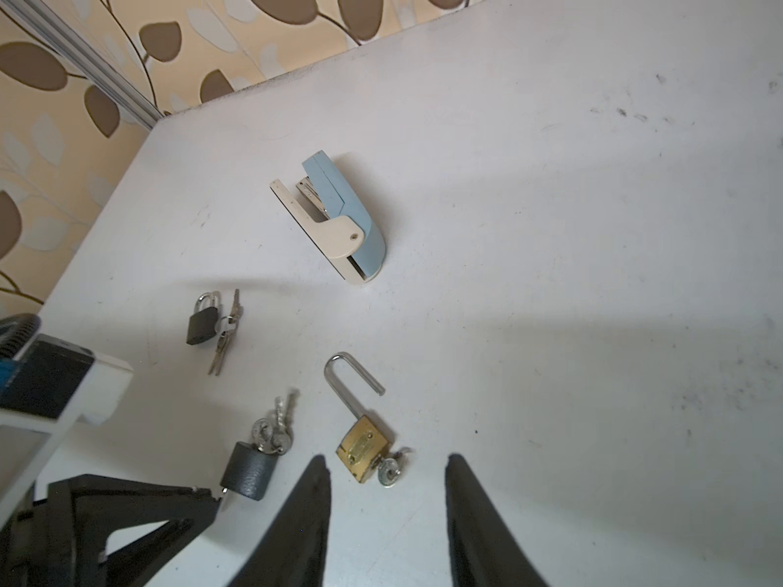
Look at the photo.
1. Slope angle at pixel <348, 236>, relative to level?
7°
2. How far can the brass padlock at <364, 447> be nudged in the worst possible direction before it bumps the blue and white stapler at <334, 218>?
2.1 inches
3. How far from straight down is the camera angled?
35°
